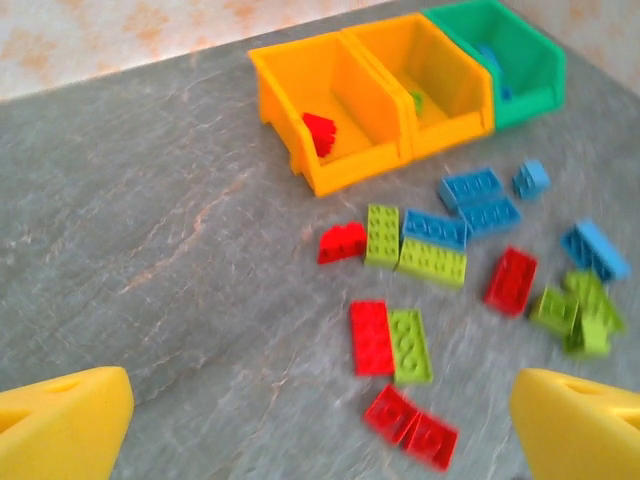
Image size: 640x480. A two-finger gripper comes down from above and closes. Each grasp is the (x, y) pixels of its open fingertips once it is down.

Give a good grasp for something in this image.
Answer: [[503, 184], [547, 189]]

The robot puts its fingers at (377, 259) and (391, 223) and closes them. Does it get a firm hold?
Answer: No

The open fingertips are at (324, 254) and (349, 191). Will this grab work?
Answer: No

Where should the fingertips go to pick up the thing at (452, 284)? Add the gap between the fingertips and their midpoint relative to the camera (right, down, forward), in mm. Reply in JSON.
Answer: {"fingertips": [[399, 211], [417, 286]], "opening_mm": 89, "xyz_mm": [96, 7, 403]}

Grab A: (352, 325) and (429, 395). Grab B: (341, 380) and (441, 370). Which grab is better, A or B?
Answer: B

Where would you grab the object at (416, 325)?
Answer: [[339, 343], [434, 343]]

